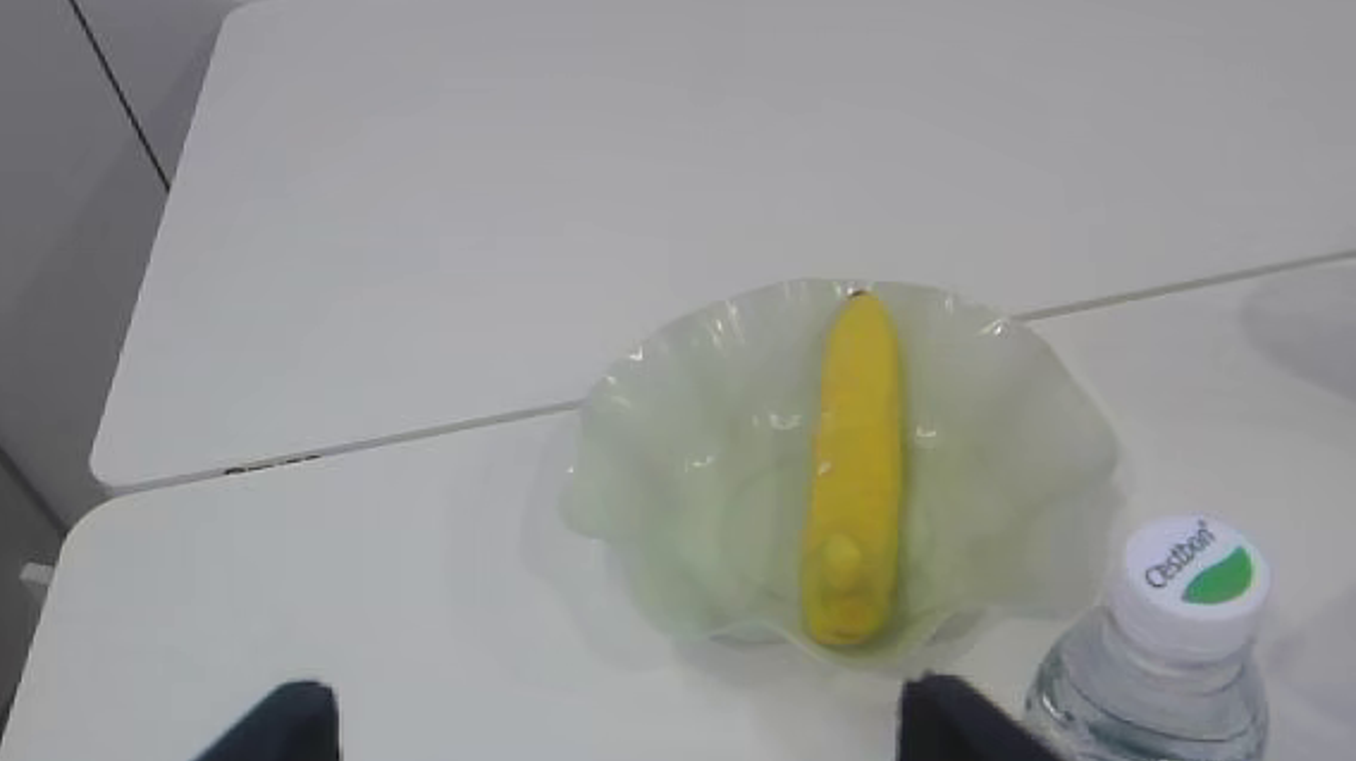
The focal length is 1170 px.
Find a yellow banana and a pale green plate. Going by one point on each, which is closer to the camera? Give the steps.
Yellow banana: pixel (848, 561), depth ≈ 39.2 cm
Pale green plate: pixel (691, 480), depth ≈ 53.9 cm
Depths: 39.2 < 53.9
Closer to the camera: yellow banana
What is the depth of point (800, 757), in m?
0.442
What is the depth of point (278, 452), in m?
0.619
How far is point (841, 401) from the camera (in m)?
0.506
